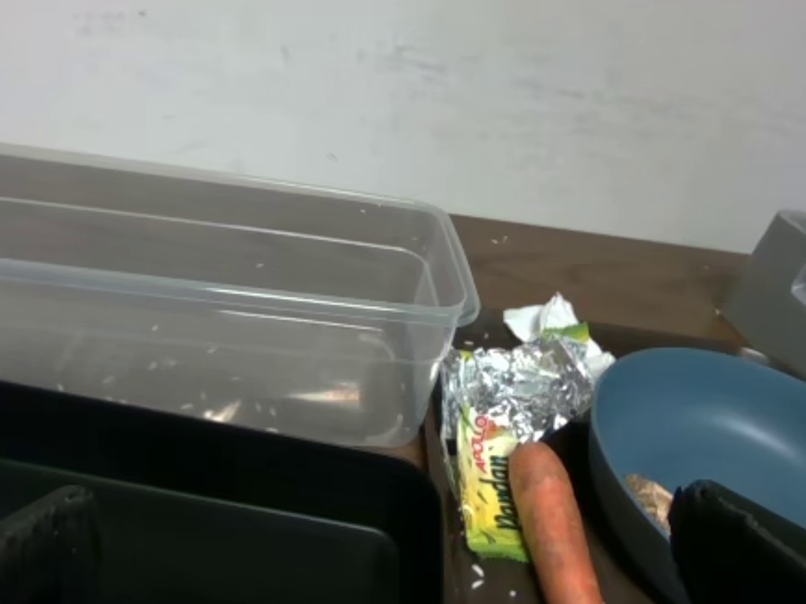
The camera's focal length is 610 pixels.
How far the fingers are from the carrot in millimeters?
218
